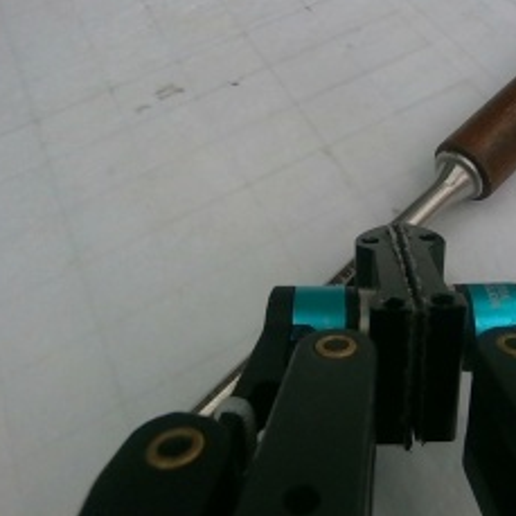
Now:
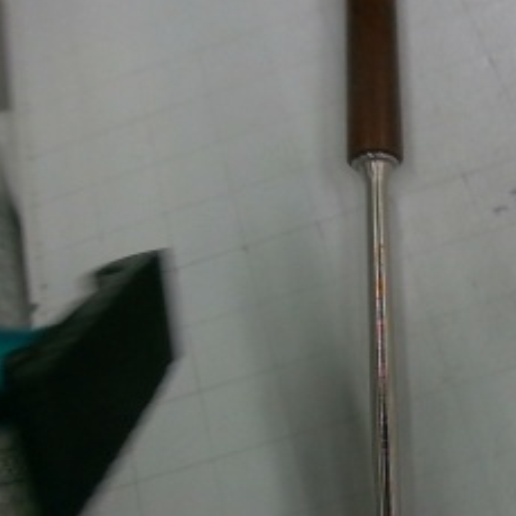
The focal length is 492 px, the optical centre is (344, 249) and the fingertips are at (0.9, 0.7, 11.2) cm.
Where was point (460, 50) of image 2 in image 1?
[119, 3]
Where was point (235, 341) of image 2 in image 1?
out of view
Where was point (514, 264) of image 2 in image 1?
[153, 148]
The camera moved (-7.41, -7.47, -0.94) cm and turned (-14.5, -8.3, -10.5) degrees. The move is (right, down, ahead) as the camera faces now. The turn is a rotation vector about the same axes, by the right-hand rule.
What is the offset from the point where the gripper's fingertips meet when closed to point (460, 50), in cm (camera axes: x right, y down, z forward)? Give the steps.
Match in image 1: (119, 3)
Lens distortion: small
Without the rotation = (119, 3) rotated by (14.5, 8.3, 10.5) degrees = (233, -198)
Parallax in y = -198 - 50 = -248 px
Pixels from centre = -198 - 249 = -447 px
Depth = (focal length * move down - pixels from centre * move ahead) / parallax = (492 * (-7.47) - (-447) * (-0.94)) / (-248) = (-3675.24 - 420.18) / (-248) = -4095.42 / (-248) = 16.5 cm
Right of the camera = (x - centre x) * depth / focal length = (460 - 344) * 16.5 / 492 = 3.9 cm
Down from the camera = (y - centre y) * depth / focal length = (50 - 249) * 16.5 / 492 = -6.7 cm
From the fingertips = (right, down, depth) - fingertips = (3.9, -6.7, 16.5) - (0.9, 0.7, 11.2) = (3.0, -7.4, 5.3) cm
Between the fingers? no
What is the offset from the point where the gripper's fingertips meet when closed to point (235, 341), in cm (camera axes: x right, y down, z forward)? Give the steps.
Match in image 1: out of view, so can't triangulate
Depth: about 14.8 cm
Right of the camera = (x - centre x) * depth / focal length = (235 - 344) * 14.8 / 492 = -3.3 cm
Down from the camera = (y - centre y) * depth / focal length = (341 - 249) * 14.8 / 492 = 2.8 cm
From the fingertips = (right, down, depth) - fingertips = (-3.3, 2.8, 14.8) - (0.9, 0.7, 11.2) = (-4.2, 2.1, 3.6) cm
Between the fingers? no
